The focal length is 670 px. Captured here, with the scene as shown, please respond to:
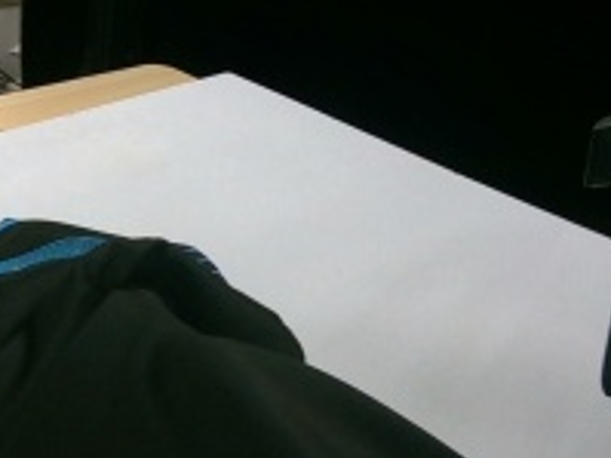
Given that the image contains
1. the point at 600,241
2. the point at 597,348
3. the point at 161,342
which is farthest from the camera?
the point at 600,241

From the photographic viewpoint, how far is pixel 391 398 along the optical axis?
0.330 metres

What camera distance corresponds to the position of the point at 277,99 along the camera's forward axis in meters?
0.630

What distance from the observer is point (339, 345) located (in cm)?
35.6

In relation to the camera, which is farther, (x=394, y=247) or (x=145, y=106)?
(x=145, y=106)

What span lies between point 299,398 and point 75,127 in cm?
37.1

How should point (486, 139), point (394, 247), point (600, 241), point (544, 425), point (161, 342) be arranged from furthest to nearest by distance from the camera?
point (486, 139) → point (600, 241) → point (394, 247) → point (544, 425) → point (161, 342)

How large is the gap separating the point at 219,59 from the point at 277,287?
0.970 metres

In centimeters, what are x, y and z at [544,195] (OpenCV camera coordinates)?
(32.7, -4.7, 96.6)

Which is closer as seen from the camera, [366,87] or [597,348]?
[597,348]

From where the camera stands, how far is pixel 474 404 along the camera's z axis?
341 millimetres

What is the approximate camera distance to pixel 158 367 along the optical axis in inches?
6.48

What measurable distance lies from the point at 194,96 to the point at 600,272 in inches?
14.02

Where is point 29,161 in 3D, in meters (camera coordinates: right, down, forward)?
(-0.195, -0.048, 0.449)

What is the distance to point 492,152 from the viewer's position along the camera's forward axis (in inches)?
39.08

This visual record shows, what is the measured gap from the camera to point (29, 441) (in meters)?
0.151

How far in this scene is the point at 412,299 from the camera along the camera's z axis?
0.405 meters

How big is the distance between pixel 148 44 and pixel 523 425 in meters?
1.262

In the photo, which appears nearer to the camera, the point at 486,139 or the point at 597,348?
the point at 597,348

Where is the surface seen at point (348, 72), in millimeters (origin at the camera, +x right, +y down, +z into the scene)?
(67, -256, 1100)

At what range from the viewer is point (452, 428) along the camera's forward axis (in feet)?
1.059

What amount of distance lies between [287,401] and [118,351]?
0.186ft

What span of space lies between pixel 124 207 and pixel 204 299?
8.91 inches
